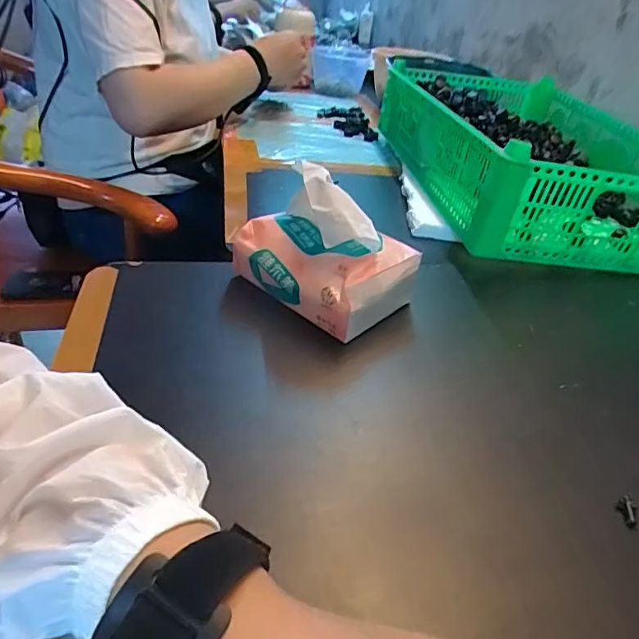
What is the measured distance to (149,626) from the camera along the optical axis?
160mm

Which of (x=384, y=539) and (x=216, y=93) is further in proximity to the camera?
(x=216, y=93)

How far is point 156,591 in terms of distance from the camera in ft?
0.537

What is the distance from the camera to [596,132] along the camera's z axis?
2.423 ft

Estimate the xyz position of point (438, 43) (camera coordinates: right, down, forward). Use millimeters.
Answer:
(336, -779, 1424)

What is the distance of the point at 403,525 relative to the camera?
27.1cm

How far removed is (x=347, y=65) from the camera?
1189 millimetres

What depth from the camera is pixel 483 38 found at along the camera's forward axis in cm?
117.7

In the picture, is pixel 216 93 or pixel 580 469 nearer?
pixel 580 469

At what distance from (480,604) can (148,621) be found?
16.2 centimetres

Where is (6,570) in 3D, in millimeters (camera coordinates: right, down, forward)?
(-115, 92, 186)

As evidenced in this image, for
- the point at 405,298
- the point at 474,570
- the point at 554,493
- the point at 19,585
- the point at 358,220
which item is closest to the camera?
the point at 19,585

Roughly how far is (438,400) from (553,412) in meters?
0.082

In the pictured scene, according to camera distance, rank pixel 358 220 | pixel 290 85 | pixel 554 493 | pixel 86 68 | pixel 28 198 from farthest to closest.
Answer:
pixel 290 85 > pixel 28 198 > pixel 86 68 > pixel 358 220 > pixel 554 493

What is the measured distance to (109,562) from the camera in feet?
0.603

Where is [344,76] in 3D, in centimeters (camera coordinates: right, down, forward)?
(6.2, -58.5, 121.9)

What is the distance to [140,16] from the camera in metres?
0.692

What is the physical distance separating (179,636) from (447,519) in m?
0.166

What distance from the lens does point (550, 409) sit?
359 millimetres

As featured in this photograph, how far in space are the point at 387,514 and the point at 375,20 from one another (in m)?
2.168

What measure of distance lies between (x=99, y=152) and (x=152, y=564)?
2.678ft

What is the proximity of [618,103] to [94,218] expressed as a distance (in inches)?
34.12
